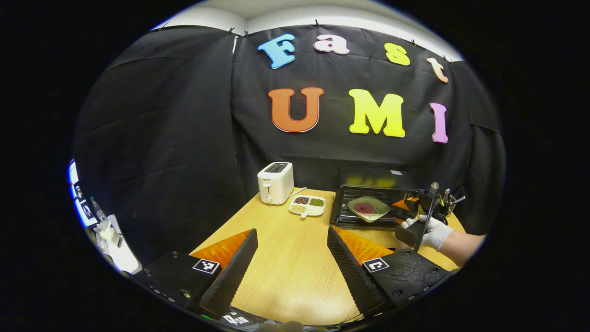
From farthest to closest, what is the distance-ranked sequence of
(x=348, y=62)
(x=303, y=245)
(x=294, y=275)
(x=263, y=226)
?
(x=348, y=62), (x=263, y=226), (x=303, y=245), (x=294, y=275)

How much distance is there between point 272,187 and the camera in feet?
1.978

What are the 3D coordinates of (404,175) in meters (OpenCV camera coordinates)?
(0.457, 0.032, 0.485)

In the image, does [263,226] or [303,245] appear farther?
[263,226]

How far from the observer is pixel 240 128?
31.41 inches

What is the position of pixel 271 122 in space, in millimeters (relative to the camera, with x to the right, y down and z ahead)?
(-126, -296, 786)

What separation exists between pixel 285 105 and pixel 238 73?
382 mm

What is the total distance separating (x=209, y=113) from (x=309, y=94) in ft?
1.794

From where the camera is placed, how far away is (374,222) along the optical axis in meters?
0.450

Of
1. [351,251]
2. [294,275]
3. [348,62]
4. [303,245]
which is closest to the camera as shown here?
[351,251]

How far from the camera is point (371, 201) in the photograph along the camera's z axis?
0.529 meters

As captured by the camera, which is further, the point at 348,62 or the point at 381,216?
the point at 348,62

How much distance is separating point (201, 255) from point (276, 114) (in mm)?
809

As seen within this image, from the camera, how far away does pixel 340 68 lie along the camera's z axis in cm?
61.8

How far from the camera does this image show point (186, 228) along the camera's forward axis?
593 millimetres

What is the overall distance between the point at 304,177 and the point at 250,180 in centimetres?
36.6

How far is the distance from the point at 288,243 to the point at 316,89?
2.732 ft

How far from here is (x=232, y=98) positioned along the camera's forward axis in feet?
2.322

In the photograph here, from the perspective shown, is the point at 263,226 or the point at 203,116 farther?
the point at 203,116

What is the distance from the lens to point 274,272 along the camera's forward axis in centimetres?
30.6

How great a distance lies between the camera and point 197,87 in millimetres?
497

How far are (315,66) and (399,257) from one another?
3.092 ft

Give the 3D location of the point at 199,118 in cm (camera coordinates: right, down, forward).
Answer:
(-46.1, -28.4, 57.6)
